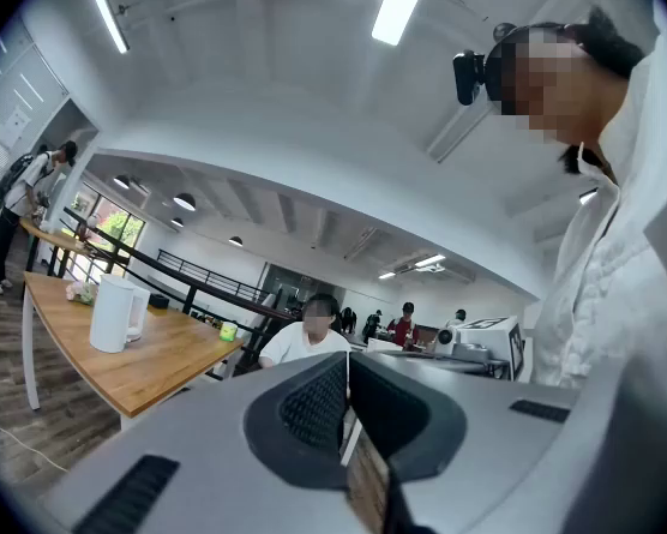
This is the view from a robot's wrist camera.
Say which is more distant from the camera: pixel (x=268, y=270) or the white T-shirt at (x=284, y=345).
Pixel (x=268, y=270) lies farther out.
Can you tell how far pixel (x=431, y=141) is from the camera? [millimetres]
About 1943 millimetres.
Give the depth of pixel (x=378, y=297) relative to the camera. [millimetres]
Pixel (x=378, y=297) sits about 6021 millimetres away.
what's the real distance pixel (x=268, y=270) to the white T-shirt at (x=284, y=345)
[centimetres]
Looks like 548.9 centimetres.
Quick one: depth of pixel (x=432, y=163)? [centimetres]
Somewhere near 203.8 centimetres.
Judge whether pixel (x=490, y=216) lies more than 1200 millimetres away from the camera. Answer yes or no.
Yes
